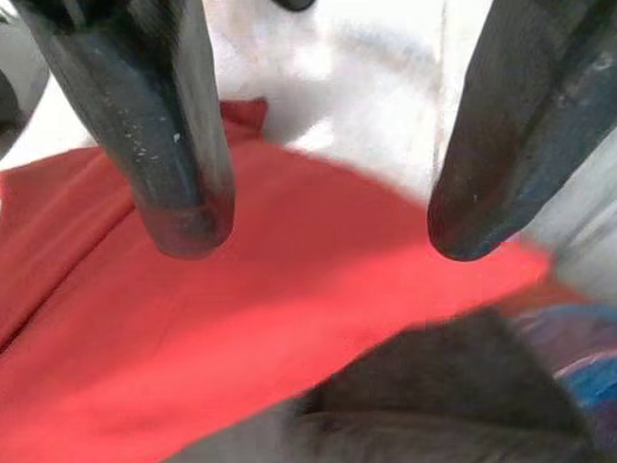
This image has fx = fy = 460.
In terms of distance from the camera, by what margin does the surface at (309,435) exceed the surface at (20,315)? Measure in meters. Close to 0.141 m.
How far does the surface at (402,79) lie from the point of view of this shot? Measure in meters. Roughly 0.676 m.
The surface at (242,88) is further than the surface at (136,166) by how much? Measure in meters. 0.612 m farther.
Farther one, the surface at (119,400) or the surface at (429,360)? The surface at (429,360) lies farther out.
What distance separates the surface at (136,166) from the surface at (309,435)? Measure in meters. That's roughly 0.320 m.
